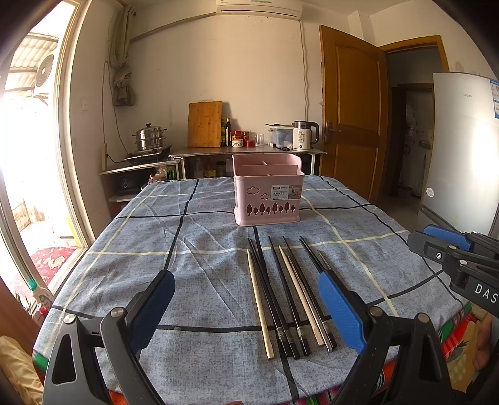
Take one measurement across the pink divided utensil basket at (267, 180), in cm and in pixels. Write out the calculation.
True size ≈ 14.4 cm
Edges: (234, 190), (302, 187)
Size in pixels = sqrt((302 - 234)^2 + (190 - 187)^2) = 68 px
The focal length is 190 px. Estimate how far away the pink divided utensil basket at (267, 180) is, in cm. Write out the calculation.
Distance = focal length * true size / size in pixels = 190 * 14.4 / 68 = 40.2 cm
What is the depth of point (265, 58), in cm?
134.9
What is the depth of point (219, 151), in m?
1.388
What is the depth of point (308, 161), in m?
1.571
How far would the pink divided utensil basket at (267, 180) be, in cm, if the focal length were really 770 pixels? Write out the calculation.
Distance = focal length * true size / size in pixels = 770 * 14.4 / 68 = 163.1 cm
